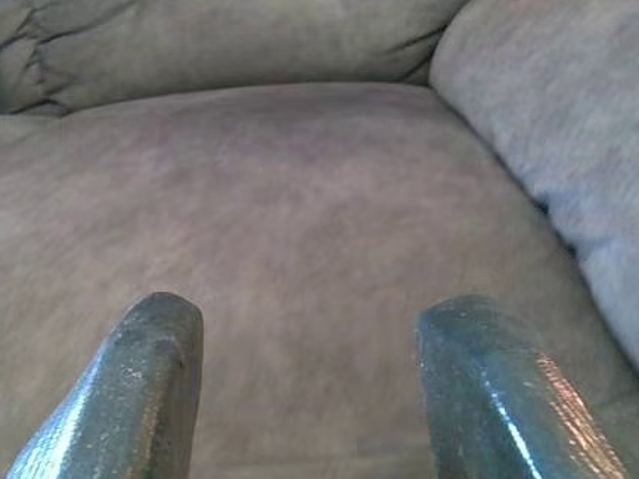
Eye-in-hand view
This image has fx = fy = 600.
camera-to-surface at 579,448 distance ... 6 centimeters
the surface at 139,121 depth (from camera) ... 54 centimeters
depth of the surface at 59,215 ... 39 centimeters
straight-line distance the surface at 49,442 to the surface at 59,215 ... 37 centimeters
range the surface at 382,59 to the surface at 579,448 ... 67 centimeters
